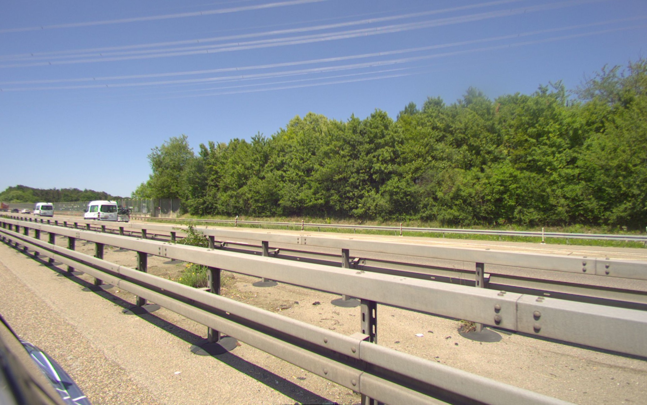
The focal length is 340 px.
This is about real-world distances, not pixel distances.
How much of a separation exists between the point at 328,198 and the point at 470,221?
52.1 feet

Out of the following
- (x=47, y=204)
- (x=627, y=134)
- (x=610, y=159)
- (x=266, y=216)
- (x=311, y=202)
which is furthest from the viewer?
(x=47, y=204)

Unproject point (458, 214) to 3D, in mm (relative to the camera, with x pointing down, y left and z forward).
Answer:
(1086, -12311, 29664)

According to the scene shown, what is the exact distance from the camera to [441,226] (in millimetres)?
30975

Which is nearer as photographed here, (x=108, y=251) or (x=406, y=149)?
(x=108, y=251)

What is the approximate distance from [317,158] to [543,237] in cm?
2362

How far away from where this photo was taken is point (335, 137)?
3813 cm

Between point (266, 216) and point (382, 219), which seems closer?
point (382, 219)

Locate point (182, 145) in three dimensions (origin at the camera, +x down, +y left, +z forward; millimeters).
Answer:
(-9655, 24369, 60126)

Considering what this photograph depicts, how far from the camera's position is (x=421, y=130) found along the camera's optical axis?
112 feet

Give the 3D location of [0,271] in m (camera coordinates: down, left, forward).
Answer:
(1.59, 7.45, 7.87)

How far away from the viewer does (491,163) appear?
30.3 m

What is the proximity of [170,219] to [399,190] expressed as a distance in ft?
136

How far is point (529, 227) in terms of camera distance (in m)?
27.5

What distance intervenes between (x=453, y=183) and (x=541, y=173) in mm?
6822

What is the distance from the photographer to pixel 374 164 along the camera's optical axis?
1403 inches

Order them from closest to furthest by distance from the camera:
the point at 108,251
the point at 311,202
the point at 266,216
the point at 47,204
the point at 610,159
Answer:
1. the point at 108,251
2. the point at 610,159
3. the point at 311,202
4. the point at 266,216
5. the point at 47,204

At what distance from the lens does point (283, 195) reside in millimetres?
41718

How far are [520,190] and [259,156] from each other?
1213 inches

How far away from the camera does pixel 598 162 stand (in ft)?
79.4

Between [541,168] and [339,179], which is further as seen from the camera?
[339,179]

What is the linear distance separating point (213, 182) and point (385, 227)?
29995 millimetres

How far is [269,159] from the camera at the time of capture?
151ft
